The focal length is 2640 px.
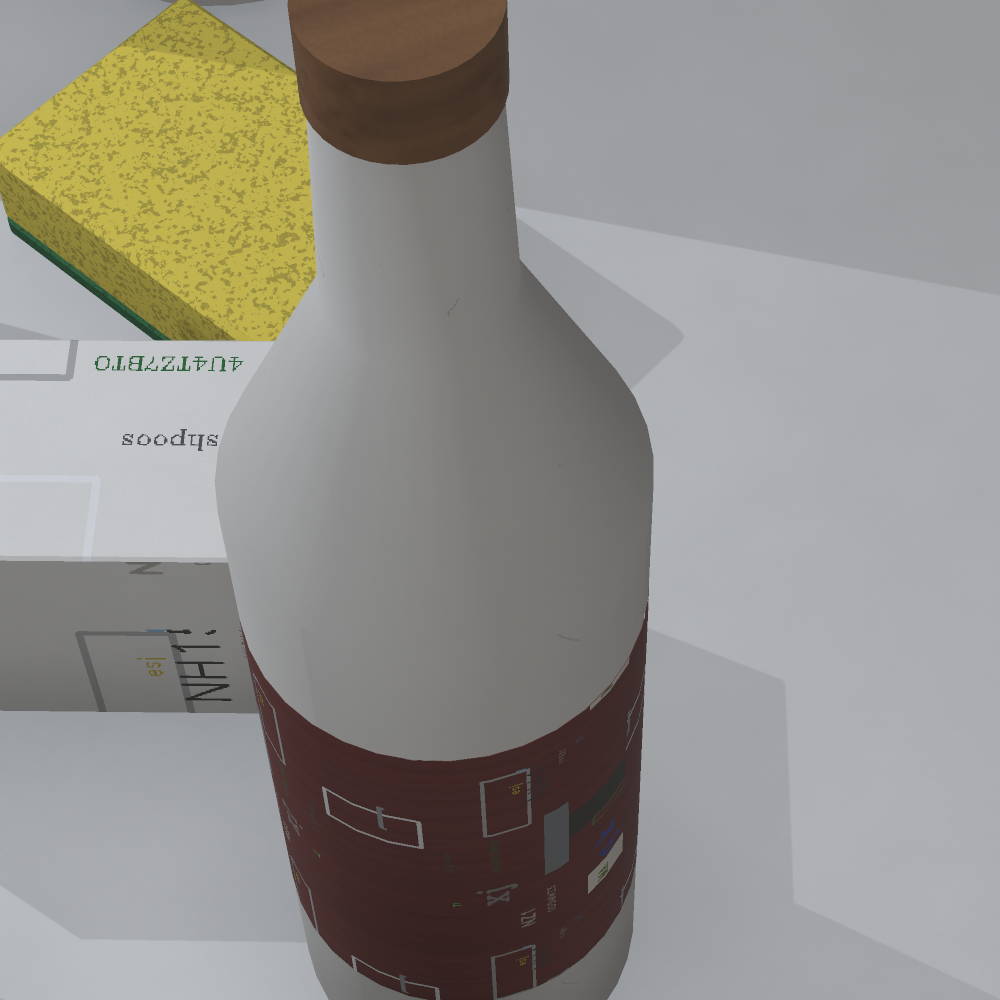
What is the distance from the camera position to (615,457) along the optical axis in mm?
439

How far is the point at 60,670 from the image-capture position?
0.625 metres

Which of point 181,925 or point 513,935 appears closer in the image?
point 513,935

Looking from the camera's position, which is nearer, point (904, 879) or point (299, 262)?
point (904, 879)

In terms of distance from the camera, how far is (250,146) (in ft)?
2.282

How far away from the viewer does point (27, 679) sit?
24.78 inches

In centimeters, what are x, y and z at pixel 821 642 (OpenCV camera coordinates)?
(7.9, 3.5, 64.9)

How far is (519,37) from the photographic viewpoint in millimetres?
761

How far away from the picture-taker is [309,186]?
2.256ft

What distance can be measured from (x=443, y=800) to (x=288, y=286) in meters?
0.225

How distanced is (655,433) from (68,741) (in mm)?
170

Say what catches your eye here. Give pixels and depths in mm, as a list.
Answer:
- bottle (440, 545): 422 mm

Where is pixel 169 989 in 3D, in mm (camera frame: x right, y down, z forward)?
(-76, 112, 603)

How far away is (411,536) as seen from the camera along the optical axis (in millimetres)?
422

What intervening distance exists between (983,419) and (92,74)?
0.255 metres

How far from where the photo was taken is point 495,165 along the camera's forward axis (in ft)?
1.240

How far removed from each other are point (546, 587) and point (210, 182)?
0.286 m

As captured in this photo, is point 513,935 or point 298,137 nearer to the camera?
point 513,935
